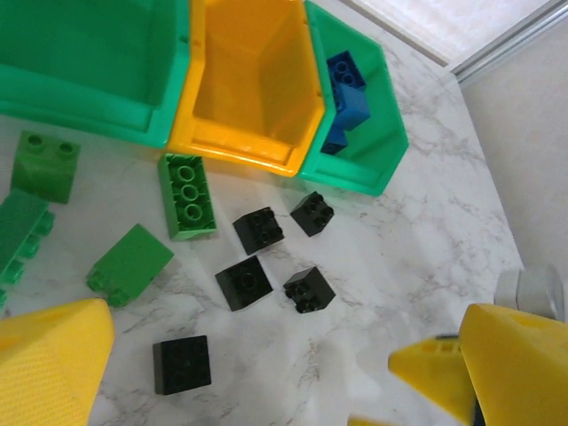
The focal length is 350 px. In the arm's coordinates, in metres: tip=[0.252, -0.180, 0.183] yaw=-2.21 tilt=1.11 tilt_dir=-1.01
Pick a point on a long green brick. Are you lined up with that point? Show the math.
Long green brick: at (190, 217)
Going straight down, the gripper lands at: (127, 354)
Gap right in the picture ≈ 0.020 m
Gap up in the picture ≈ 0.096 m
Picture right, in the arm's axes = (cos(yaw), sin(yaw)) = (cos(-2.21), sin(-2.21)) = (-0.597, -0.803)
Picture up, in the arm's axes = (-sin(yaw), cos(yaw)) = (0.803, -0.597)
Move = gap right · picture right + gap up · picture up = 0.020 · (-0.597, -0.803) + 0.096 · (0.803, -0.597) = (0.065, -0.073) m
Goal = tip + move = (0.252, -0.180) + (0.065, -0.073) = (0.317, -0.253) m
Length of the move = √(0.065² + (-0.073)²) = 0.098 m
Lined up (within 0.02 m)? 0.098 ≥ 0.02, so no
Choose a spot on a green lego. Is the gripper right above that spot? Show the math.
Green lego: at (125, 271)
Going straight down, the gripper lands at: (127, 354)
Gap right in the picture ≈ -0.018 m
Gap up in the picture ≈ 0.045 m
Picture right, in the arm's axes = (cos(yaw), sin(yaw)) = (cos(-2.21), sin(-2.21)) = (-0.597, -0.803)
Picture up, in the arm's axes = (-sin(yaw), cos(yaw)) = (0.803, -0.597)
Move = gap right · picture right + gap up · picture up = -0.018 · (-0.597, -0.803) + 0.045 · (0.803, -0.597) = (0.047, -0.012) m
Goal = tip + move = (0.252, -0.180) + (0.047, -0.012) = (0.299, -0.192) m
Length of the move = √(0.047² + (-0.012)²) = 0.049 m
Lined up (within 0.02 m)? 0.049 ≥ 0.02, so no
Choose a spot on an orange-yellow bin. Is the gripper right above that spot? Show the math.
Orange-yellow bin: at (255, 114)
Going straight down, the gripper lands at: (127, 354)
Gap right in the picture ≈ 0.076 m
Gap up in the picture ≈ 0.237 m
Picture right, in the arm's axes = (cos(yaw), sin(yaw)) = (cos(-2.21), sin(-2.21)) = (-0.597, -0.803)
Picture up, in the arm's axes = (-sin(yaw), cos(yaw)) = (0.803, -0.597)
Move = gap right · picture right + gap up · picture up = 0.076 · (-0.597, -0.803) + 0.237 · (0.803, -0.597) = (0.145, -0.203) m
Goal = tip + move = (0.252, -0.180) + (0.145, -0.203) = (0.397, -0.383) m
Length of the move = √(0.145² + (-0.203)²) = 0.249 m
Lined up (within 0.02 m)? 0.249 ≥ 0.02, so no
